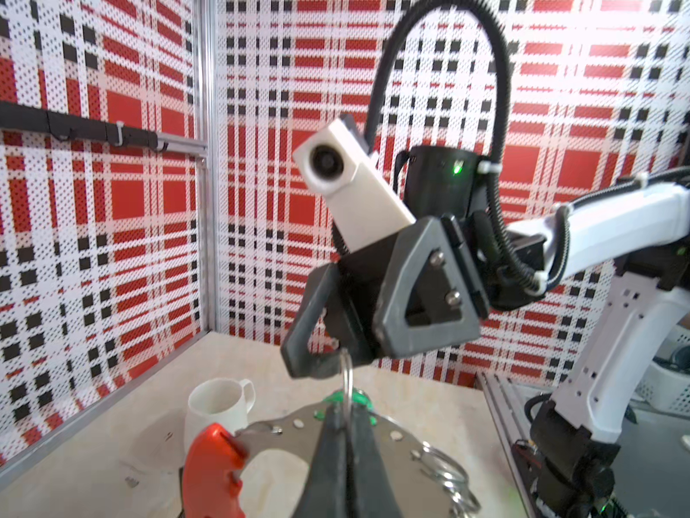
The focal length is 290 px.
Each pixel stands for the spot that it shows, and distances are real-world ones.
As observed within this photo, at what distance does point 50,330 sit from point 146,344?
202 millimetres

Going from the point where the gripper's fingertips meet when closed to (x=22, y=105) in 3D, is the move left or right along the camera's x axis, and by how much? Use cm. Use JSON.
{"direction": "left", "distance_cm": 39.8}

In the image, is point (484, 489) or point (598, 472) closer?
point (598, 472)

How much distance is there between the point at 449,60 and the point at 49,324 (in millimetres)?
855

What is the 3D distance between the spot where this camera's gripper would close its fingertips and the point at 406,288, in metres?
0.055

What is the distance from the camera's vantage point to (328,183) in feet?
0.597

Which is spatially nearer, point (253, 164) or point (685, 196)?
point (685, 196)

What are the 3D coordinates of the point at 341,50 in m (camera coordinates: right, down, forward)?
(-0.007, -0.423, 0.629)

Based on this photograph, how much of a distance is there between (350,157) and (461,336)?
109 millimetres

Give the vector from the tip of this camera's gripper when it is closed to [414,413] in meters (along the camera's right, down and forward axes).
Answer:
(0.138, 0.237, 0.487)

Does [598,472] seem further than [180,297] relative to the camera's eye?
No

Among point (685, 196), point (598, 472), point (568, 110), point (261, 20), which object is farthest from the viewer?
point (261, 20)

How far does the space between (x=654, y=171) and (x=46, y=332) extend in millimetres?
1133

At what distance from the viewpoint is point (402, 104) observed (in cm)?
62.9

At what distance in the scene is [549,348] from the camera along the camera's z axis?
68.2cm

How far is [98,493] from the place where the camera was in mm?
396

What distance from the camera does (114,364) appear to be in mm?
602

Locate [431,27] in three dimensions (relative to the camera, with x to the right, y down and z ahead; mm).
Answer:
(175, -439, 587)

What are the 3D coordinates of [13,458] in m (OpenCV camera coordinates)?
(-0.500, 0.281, 0.445)

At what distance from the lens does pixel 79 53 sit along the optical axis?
0.442 meters

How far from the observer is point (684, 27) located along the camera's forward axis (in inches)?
20.17

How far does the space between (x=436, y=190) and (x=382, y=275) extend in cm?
8.4

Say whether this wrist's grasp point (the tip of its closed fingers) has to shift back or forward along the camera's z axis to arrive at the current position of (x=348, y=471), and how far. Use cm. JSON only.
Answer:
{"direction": "back", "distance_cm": 2.2}

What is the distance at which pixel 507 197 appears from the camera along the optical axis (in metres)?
0.630

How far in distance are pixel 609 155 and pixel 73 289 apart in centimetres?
102.7

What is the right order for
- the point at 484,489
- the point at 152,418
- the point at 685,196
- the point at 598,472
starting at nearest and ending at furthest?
the point at 685,196
the point at 598,472
the point at 484,489
the point at 152,418

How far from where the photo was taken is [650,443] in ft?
1.818
